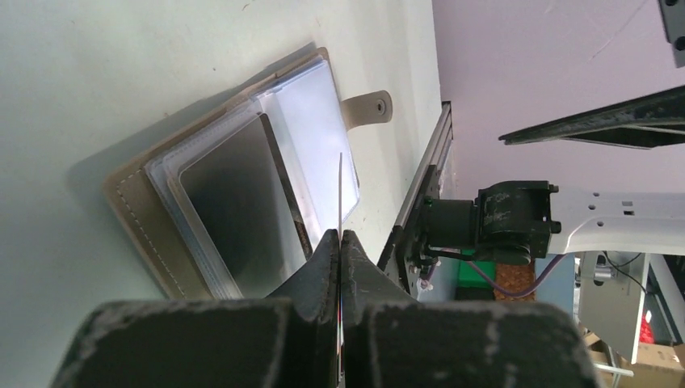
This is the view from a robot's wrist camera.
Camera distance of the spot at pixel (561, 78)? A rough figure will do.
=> Roughly 58 centimetres from the viewpoint.
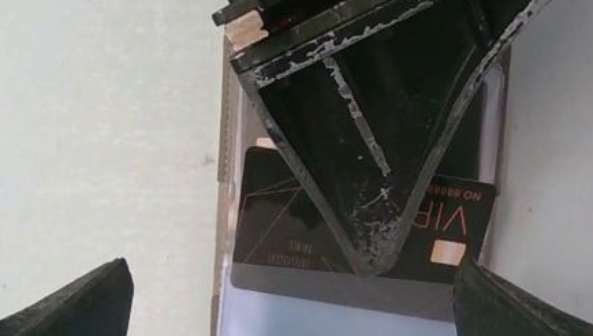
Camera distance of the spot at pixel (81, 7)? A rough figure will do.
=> Roughly 23 centimetres from the viewpoint.
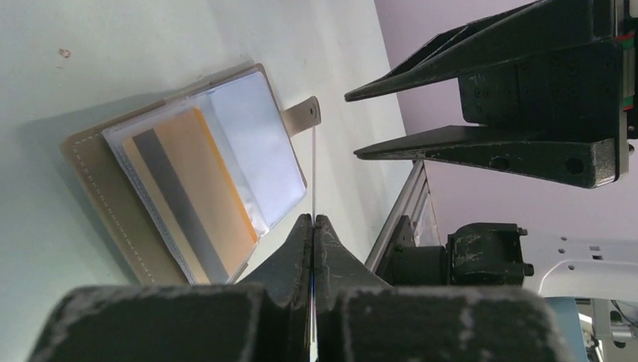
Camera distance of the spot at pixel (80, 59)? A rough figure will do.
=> Roughly 15 centimetres from the viewpoint.
